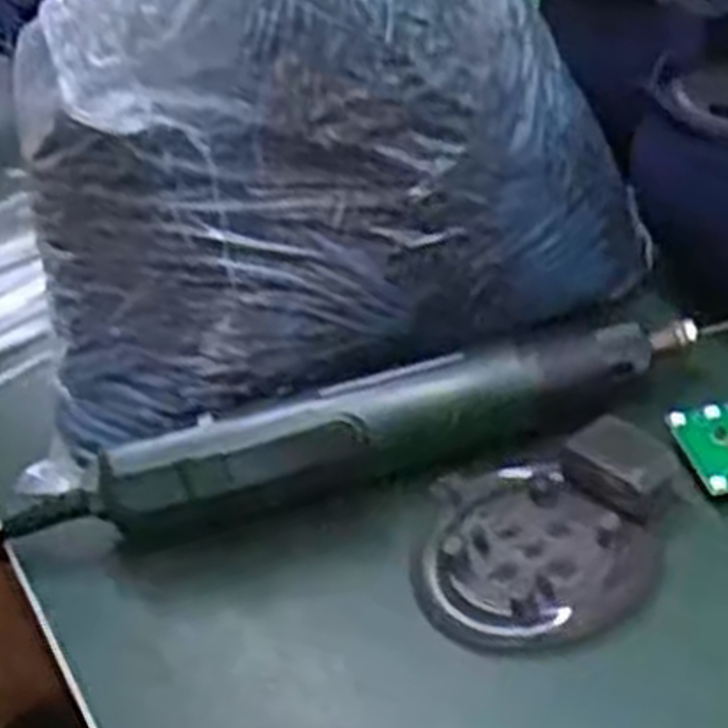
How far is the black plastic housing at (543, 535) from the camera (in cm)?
49.7
